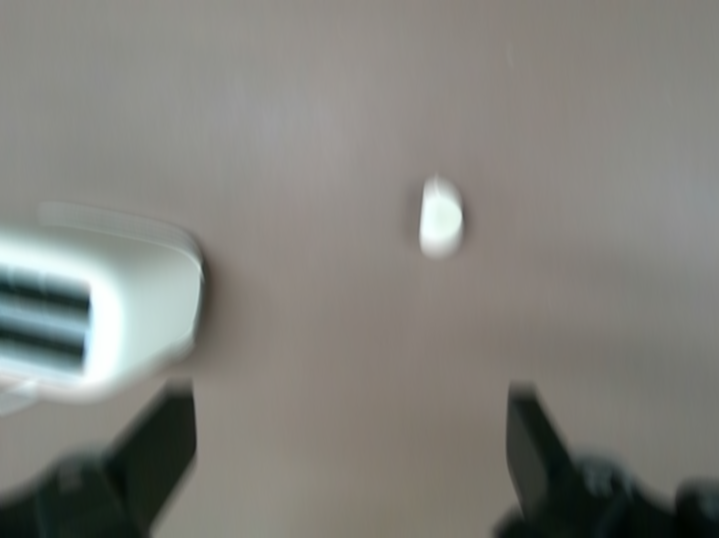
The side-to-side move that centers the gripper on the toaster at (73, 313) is 263 millimetres left.
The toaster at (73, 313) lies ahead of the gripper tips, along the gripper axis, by 293 millimetres.
